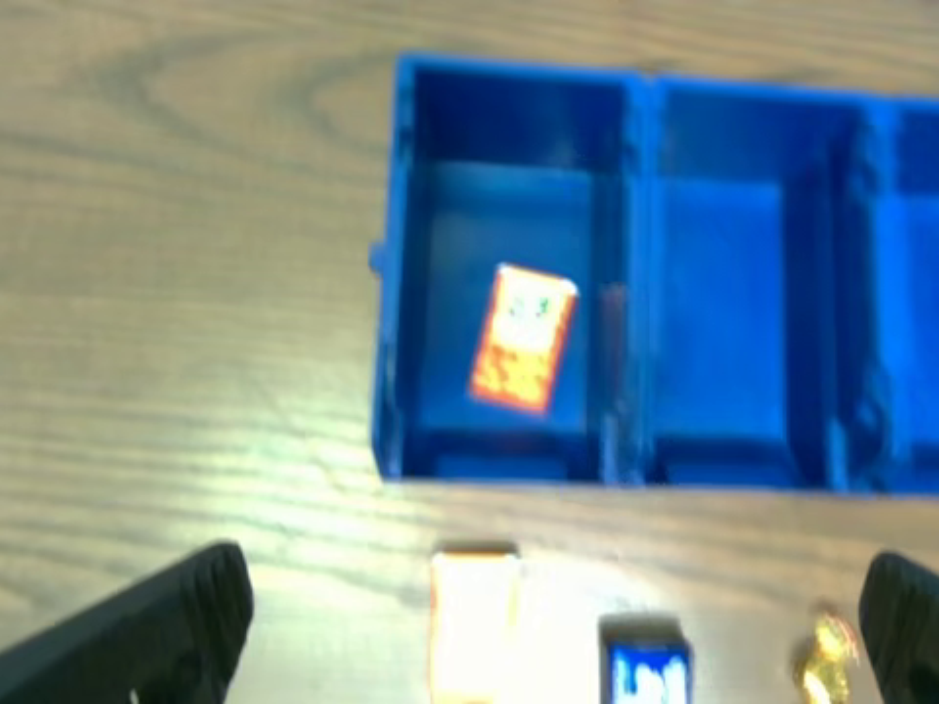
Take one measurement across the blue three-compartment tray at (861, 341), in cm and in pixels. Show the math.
Real size ≈ 17.1 cm
Opposite edges: (748, 485), (760, 84)
Apparent size = √((760 - 748)² + (485 - 84)²) = 401 px
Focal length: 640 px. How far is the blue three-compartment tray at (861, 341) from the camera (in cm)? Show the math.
Depth = focal length × real size / apparent size = 640 × 17.1 / 401 = 27.3 cm
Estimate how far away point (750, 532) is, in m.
0.311
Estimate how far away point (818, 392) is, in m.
0.289
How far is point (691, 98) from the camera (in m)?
0.260
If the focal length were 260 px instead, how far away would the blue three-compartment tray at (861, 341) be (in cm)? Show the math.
Depth = focal length × real size / apparent size = 260 × 17.1 / 401 = 11.1 cm
